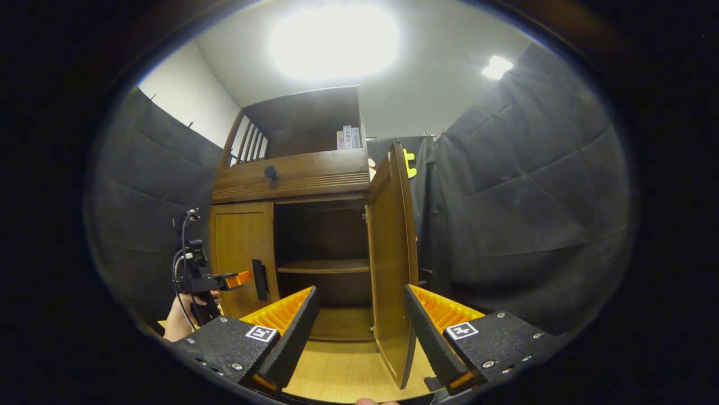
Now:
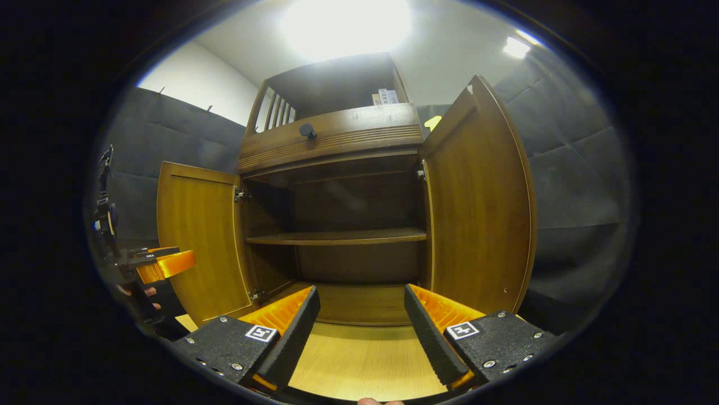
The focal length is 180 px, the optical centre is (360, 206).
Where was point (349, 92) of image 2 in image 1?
[317, 129]
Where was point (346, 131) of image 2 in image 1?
[304, 176]
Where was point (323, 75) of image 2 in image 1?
[295, 110]
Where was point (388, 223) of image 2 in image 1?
[345, 255]
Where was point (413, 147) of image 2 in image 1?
[360, 192]
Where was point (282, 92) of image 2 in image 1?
[256, 121]
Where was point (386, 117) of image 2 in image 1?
[339, 163]
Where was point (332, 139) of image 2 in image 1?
[292, 182]
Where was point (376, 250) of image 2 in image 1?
[334, 280]
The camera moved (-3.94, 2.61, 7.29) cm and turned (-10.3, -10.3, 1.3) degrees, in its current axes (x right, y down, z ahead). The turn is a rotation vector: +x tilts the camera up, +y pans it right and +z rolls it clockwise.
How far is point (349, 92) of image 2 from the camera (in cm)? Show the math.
In image 1: (317, 129)
Lens distortion: too large to triangulate
Depth ≈ 76.2 cm
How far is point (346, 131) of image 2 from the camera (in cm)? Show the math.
In image 1: (304, 176)
Lens distortion: too large to triangulate
Depth ≈ 43.6 cm
